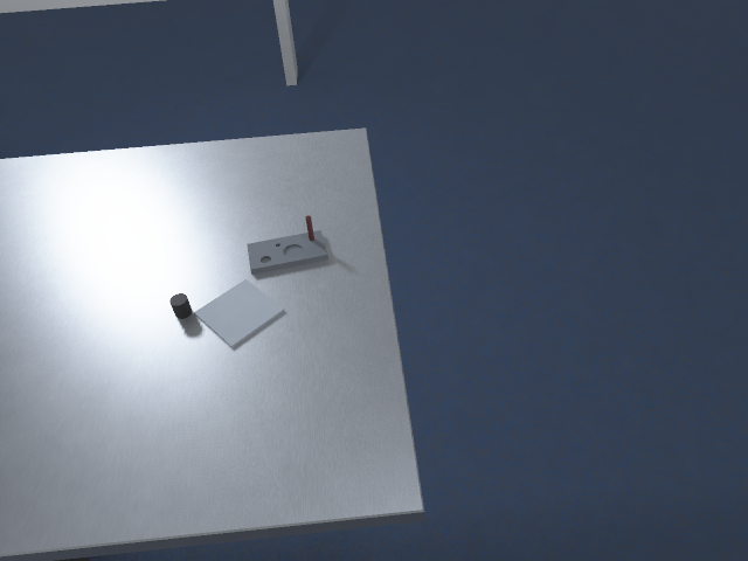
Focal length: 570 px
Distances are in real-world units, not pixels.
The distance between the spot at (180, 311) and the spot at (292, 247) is 22.0 centimeters.
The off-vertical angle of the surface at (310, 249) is 90°.
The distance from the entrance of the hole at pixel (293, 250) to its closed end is 0.4 centimeters.
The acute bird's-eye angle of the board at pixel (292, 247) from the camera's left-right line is 14°.
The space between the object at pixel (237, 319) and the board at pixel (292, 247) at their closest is 1.6 centimeters.
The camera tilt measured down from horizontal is 44°.
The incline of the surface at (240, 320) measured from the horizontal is 0°.
